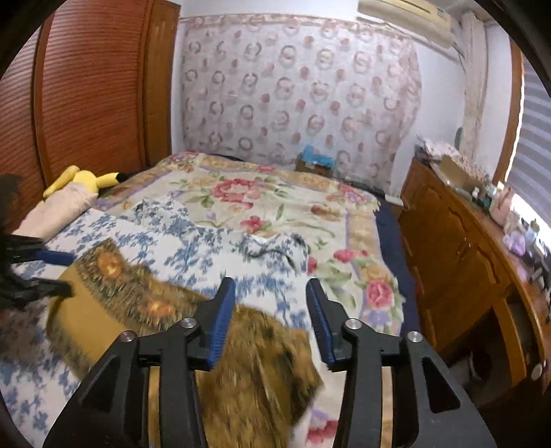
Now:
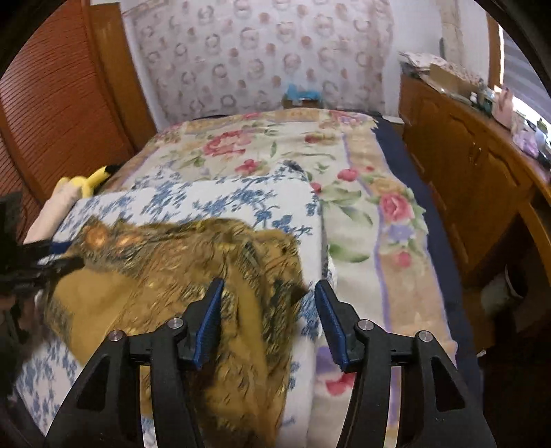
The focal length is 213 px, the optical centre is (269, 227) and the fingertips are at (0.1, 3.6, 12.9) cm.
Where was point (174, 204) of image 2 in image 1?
[201, 269]
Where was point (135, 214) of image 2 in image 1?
[158, 262]
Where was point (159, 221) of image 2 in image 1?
[185, 281]
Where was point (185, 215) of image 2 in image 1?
[211, 284]
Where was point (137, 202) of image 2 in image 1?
[159, 248]
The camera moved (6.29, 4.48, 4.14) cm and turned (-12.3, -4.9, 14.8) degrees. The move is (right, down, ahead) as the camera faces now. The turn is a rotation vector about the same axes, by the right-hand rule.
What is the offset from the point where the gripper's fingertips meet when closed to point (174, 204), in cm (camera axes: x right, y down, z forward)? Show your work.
In image 1: (201, 269)
Lens distortion: too large to triangulate
Depth ≈ 25.8 cm
Right of the camera ≈ -12.4 cm
Down from the camera ≈ -3.0 cm
Offset = (right, down, depth) − fingertips = (-12.4, -3.0, 25.8) − (0.1, 3.6, 12.9) = (-12.5, -6.6, 12.9) cm
Between the fingers? no
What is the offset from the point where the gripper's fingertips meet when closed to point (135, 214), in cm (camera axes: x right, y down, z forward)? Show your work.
In image 1: (158, 262)
Lens distortion: too large to triangulate
Depth ≈ 26.1 cm
Right of the camera ≈ -19.2 cm
Down from the camera ≈ -1.9 cm
Offset = (right, down, depth) − fingertips = (-19.2, -1.9, 26.1) − (0.1, 3.6, 12.9) = (-19.3, -5.5, 13.2) cm
Between the fingers? no
